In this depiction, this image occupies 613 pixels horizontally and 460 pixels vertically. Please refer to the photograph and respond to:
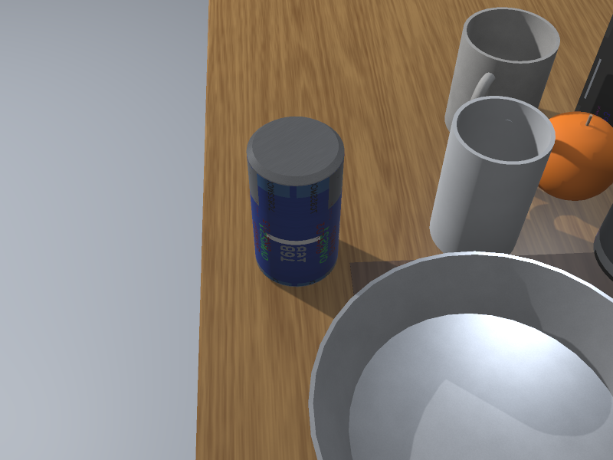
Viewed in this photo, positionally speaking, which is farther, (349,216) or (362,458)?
(349,216)

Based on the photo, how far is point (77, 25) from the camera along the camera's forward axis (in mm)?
2304

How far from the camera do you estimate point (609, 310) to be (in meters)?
0.473

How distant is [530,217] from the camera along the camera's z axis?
1.905 feet

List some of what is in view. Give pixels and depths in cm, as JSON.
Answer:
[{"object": "mug", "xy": [504, 43], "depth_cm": 63.1}]

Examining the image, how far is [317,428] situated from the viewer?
0.415 metres

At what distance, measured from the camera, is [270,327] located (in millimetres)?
511

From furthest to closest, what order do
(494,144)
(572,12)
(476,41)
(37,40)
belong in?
(37,40) > (572,12) > (476,41) > (494,144)

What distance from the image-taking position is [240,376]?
0.485 meters

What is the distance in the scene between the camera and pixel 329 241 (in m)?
0.503

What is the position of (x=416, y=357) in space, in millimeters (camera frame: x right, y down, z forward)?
(78, 91, 489)

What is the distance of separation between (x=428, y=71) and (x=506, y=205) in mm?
260

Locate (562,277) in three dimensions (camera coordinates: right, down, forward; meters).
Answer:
(0.182, 0.034, 0.487)

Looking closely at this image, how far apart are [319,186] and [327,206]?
26mm

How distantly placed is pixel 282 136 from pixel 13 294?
1.346 m

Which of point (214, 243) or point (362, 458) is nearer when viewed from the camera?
point (362, 458)

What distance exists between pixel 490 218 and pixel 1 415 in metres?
1.256

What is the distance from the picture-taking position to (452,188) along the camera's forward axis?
19.86 inches
